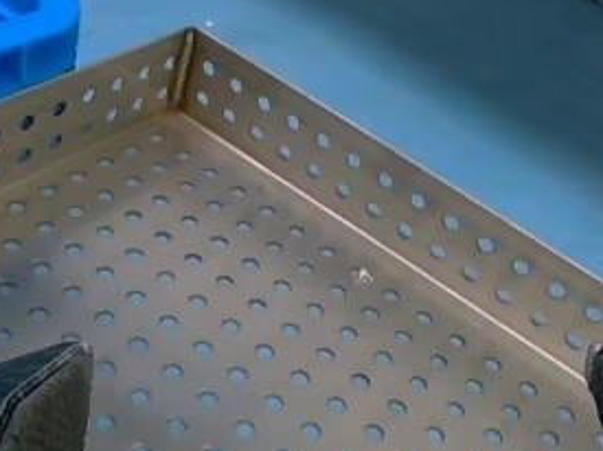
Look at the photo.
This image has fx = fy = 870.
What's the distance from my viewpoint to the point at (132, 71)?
Estimated at 328 mm.

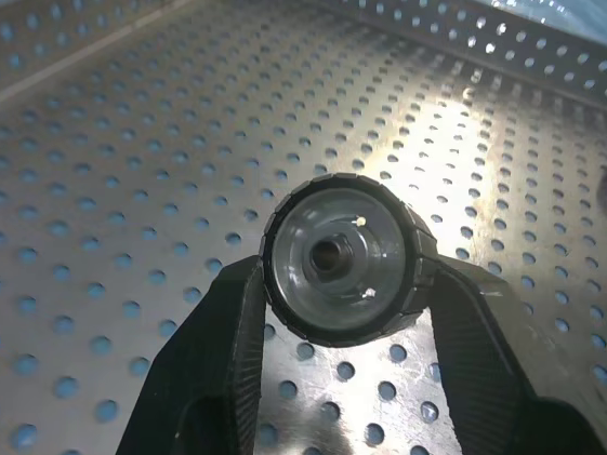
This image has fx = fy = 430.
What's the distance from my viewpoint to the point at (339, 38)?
Estimated at 295 mm.

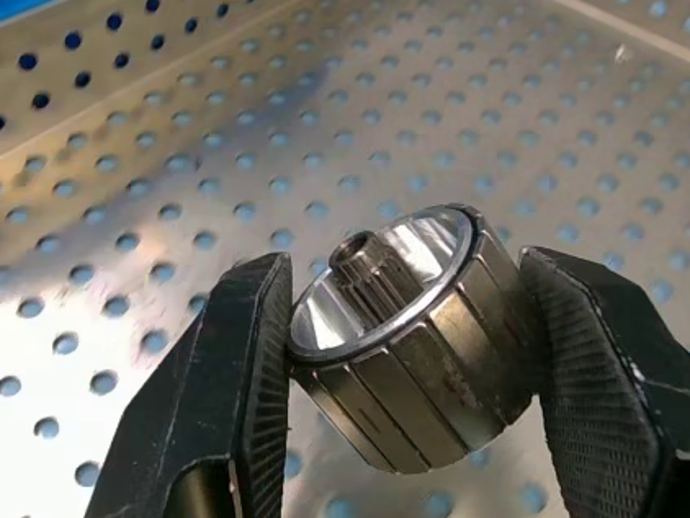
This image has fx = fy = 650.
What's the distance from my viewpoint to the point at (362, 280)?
Estimated at 96 mm.

